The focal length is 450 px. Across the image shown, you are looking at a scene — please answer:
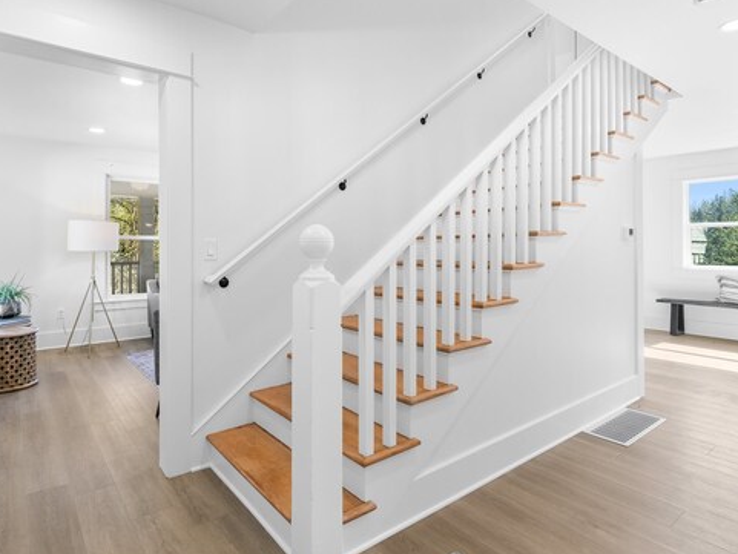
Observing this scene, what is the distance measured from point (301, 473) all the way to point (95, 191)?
4926 mm

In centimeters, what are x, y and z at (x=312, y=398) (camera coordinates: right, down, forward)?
(-19, 40, 150)

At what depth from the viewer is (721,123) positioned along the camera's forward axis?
4277 mm

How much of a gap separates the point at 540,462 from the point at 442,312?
1050 millimetres

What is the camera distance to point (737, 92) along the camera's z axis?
11.0 feet

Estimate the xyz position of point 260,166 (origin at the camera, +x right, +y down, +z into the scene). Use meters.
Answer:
(-0.61, -0.62, 2.45)

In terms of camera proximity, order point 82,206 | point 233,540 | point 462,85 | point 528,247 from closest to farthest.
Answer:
1. point 233,540
2. point 528,247
3. point 462,85
4. point 82,206

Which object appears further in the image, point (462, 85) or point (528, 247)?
point (462, 85)

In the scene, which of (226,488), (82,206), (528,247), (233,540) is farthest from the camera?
(82,206)

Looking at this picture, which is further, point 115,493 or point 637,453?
point 637,453

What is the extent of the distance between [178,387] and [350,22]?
2.42m

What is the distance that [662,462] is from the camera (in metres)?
2.53

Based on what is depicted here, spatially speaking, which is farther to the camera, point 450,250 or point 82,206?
point 82,206

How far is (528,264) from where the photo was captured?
7.94 feet

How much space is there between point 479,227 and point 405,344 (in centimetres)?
72

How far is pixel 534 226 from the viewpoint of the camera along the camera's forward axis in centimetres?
263

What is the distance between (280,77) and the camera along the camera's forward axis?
2.52 m

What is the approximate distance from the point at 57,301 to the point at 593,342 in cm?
524

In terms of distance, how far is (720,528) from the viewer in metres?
1.98

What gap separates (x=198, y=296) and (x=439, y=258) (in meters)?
1.72

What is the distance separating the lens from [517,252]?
8.27 ft

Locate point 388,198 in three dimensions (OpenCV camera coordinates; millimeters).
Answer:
(132, -552, 3160)

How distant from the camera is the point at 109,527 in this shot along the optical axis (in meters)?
1.80
